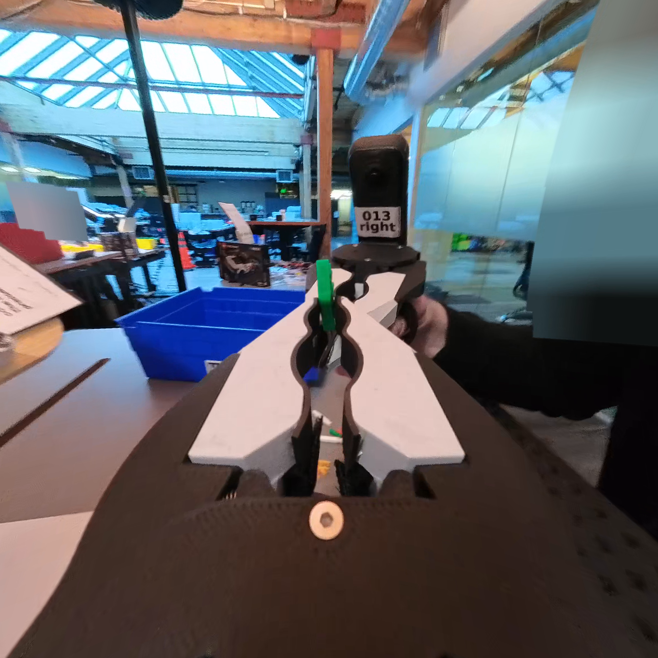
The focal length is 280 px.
Depth to pixel x=441, y=170, please. I need it in m. -> About 3.27 meters.
Where along the depth axis is the green gear @ x=326, y=295, counting from the camera (m)? -> About 0.13 meters.
Depth estimate for the blue bin @ x=199, y=331, please. I need it in m. -> About 0.38 meters.
depth from camera for pixel x=410, y=511
I need it in m. -> About 0.05 meters.
Straight-line distance, the blue bin @ x=199, y=331 to the green gear @ x=326, y=295 (m)? -> About 0.31 meters.
Find the depth of pixel x=3, y=279. I need it in m. -> About 0.20 meters.
What's the camera's distance to pixel x=464, y=135 (m)? -> About 2.88 meters.
Depth to pixel x=514, y=131, please. I need it in m. -> About 2.24 meters.
